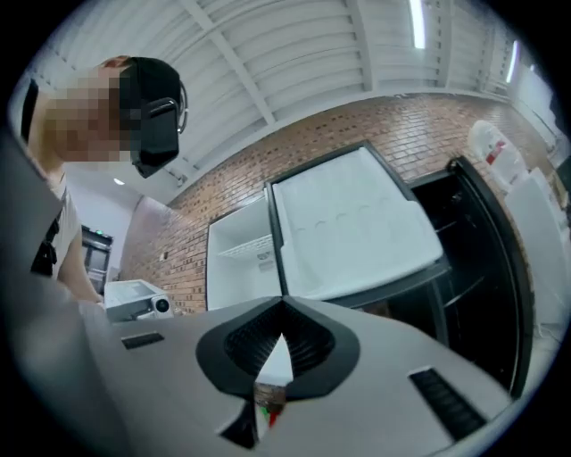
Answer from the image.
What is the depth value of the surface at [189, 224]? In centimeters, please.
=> 136.8
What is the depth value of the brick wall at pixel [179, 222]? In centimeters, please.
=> 149.2
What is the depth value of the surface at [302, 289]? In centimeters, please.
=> 28.8
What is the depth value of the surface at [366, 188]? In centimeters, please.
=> 31.8
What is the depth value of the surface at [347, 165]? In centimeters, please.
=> 37.0
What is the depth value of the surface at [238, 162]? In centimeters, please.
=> 138.0
